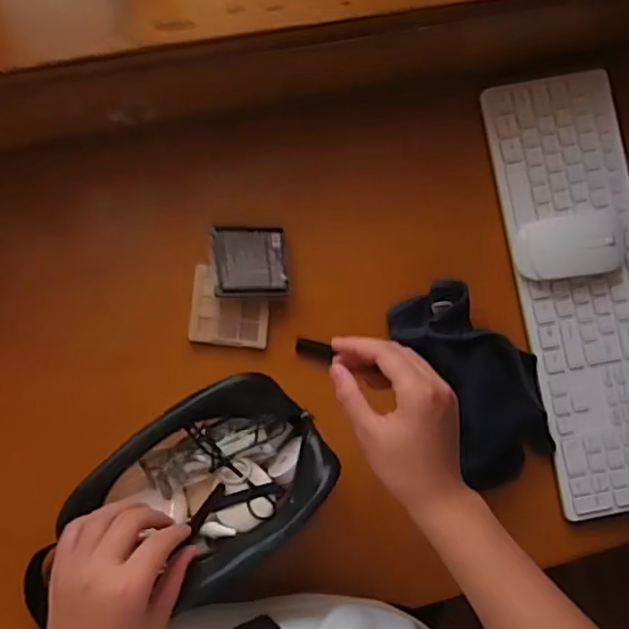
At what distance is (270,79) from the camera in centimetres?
65.0

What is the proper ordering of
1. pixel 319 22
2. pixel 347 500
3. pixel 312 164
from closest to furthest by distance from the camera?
pixel 319 22
pixel 347 500
pixel 312 164

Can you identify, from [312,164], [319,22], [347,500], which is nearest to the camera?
[319,22]

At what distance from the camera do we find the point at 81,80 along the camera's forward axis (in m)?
0.515

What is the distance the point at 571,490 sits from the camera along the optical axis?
0.625m

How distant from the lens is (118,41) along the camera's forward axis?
495mm

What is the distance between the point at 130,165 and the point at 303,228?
0.611 ft

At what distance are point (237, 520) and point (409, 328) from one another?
0.237m

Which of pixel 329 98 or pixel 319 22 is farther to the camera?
pixel 329 98

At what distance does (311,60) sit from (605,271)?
0.350 metres

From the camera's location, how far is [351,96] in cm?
68.2

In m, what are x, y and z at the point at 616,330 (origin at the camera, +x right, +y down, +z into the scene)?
(0.296, 0.019, 0.645)

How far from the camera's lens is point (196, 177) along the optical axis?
68.2 cm

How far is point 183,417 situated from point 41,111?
273mm

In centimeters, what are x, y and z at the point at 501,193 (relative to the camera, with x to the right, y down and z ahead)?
(18.4, -11.5, 66.1)

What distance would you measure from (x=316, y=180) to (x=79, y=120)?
245mm

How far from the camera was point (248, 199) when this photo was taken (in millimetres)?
691

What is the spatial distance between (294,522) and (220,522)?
2.35 inches

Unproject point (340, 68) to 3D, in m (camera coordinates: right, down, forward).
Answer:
(0.024, -0.238, 0.668)

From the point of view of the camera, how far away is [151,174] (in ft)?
2.211

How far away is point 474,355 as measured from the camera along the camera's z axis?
593mm
